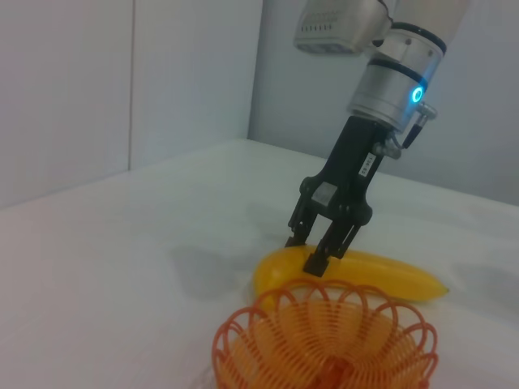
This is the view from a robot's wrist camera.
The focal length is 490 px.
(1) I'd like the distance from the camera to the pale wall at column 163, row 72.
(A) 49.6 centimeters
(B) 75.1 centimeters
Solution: B
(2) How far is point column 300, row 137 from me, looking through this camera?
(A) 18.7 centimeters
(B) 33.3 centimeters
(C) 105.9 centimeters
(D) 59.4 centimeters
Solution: C
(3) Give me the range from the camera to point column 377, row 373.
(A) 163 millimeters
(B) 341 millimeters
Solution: B
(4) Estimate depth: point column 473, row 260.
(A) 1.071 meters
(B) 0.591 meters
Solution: B
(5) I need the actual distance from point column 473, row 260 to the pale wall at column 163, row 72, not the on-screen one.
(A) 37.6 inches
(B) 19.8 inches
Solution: B
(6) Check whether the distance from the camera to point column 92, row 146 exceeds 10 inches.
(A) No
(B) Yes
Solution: B
